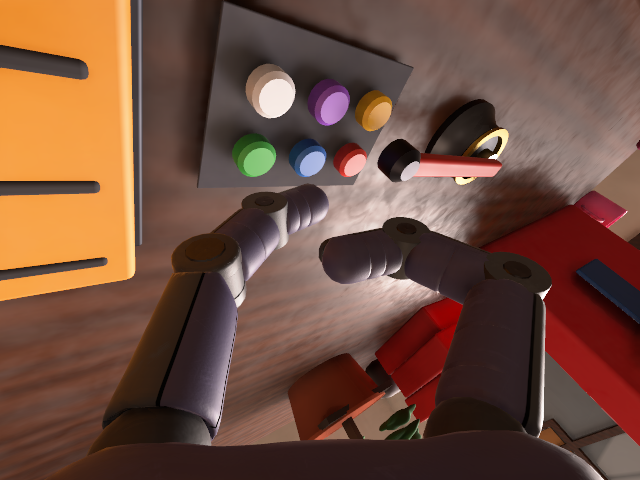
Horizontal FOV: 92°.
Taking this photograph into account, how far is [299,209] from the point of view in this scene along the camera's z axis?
120 mm

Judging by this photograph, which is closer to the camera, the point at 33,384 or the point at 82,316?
the point at 82,316

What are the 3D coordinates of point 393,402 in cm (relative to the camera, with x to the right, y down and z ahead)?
(99.1, 219.1, 415.0)

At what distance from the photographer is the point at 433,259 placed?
0.10 meters

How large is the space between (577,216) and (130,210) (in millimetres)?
1175

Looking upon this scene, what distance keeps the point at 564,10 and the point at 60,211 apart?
0.45 metres

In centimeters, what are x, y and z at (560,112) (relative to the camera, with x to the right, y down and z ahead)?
(36.1, -19.1, 46.2)

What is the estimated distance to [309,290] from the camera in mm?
461

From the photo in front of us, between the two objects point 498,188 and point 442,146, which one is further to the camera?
point 498,188

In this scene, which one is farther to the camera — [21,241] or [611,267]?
[611,267]

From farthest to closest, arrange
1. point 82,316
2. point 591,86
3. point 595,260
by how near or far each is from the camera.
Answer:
point 595,260
point 591,86
point 82,316

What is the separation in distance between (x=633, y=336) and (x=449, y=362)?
90.1 cm

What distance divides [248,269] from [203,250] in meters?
0.01

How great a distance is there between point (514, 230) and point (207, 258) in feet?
3.17

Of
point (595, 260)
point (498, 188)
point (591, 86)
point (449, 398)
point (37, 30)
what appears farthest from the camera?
point (595, 260)

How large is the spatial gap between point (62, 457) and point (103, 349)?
28.0cm

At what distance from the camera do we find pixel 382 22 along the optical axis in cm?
21.2

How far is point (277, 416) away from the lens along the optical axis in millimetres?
1048

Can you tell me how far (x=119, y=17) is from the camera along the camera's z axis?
0.11 m

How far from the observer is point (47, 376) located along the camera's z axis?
0.980 feet

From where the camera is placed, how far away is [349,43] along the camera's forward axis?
0.21 meters

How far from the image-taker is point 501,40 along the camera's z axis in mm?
285

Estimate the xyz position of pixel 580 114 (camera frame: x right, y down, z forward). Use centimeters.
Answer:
(42.9, -20.7, 50.7)
